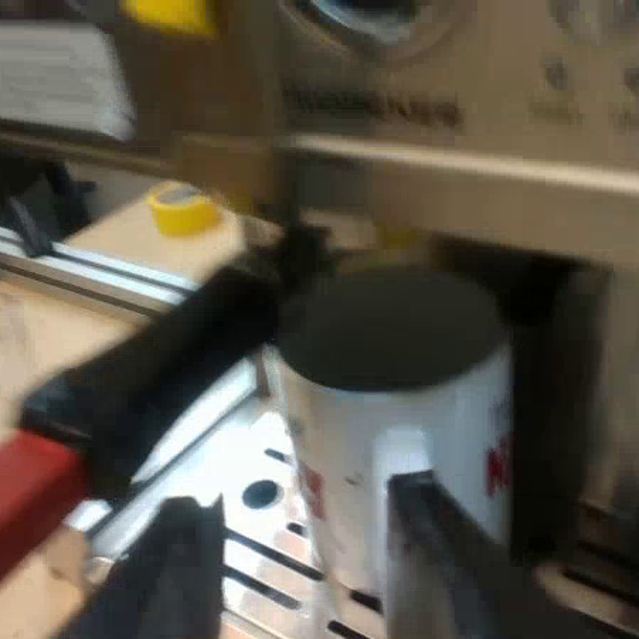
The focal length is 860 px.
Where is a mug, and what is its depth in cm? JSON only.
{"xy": [401, 411], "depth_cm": 26.2}
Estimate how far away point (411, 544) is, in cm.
10.1
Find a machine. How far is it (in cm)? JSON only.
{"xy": [458, 99], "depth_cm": 16.0}
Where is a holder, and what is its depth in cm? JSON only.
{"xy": [160, 360], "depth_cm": 21.8}
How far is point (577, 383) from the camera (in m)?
0.32
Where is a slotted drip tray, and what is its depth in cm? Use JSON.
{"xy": [271, 493], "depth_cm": 37.8}
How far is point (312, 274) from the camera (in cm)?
26.6
